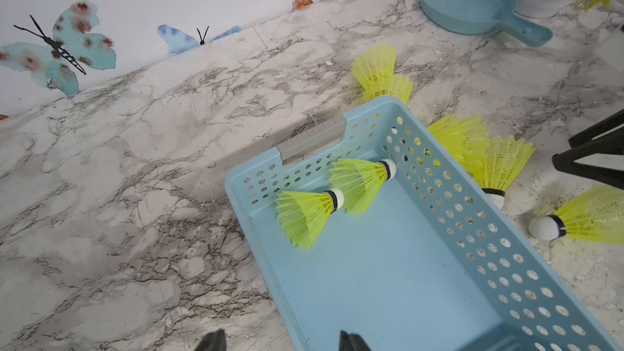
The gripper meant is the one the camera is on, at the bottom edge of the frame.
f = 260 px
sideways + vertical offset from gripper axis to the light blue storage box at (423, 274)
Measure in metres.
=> 0.16 metres right and 0.12 metres down
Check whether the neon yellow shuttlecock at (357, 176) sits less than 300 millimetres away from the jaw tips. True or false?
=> true
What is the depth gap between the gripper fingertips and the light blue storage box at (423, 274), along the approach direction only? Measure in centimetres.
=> approx. 16 centimetres
